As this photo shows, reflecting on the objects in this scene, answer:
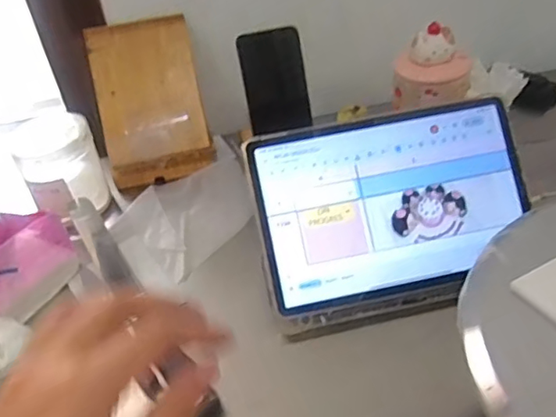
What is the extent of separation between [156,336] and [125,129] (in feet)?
1.60

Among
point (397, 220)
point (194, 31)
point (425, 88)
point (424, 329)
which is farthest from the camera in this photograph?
point (194, 31)

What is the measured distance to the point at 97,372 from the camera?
0.23 meters

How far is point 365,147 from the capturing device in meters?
0.53

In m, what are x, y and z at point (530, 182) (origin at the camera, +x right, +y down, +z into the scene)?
(0.339, -0.035, 0.754)

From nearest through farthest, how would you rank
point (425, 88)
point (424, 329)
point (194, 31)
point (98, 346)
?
point (98, 346), point (424, 329), point (425, 88), point (194, 31)

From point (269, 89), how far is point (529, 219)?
0.35 m

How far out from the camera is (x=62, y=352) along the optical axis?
23.5 cm

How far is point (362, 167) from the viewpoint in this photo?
0.52 m

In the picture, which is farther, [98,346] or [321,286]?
[321,286]

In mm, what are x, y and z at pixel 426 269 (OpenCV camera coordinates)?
(136, 55, 514)

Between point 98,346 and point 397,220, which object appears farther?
point 397,220

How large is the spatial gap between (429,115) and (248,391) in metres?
0.30

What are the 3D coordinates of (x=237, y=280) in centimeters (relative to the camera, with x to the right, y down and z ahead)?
(-4.1, 7.4, 57.7)

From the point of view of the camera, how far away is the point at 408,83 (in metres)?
0.66

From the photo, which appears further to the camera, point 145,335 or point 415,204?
point 415,204

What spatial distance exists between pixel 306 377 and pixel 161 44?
44.4 centimetres

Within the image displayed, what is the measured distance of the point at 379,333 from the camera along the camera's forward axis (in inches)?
19.21

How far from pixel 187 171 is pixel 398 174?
295 millimetres

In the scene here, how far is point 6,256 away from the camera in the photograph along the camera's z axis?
20.74 inches

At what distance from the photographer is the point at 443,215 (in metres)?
0.52

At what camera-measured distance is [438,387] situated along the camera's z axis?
1.408 ft

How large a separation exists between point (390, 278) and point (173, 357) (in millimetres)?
301
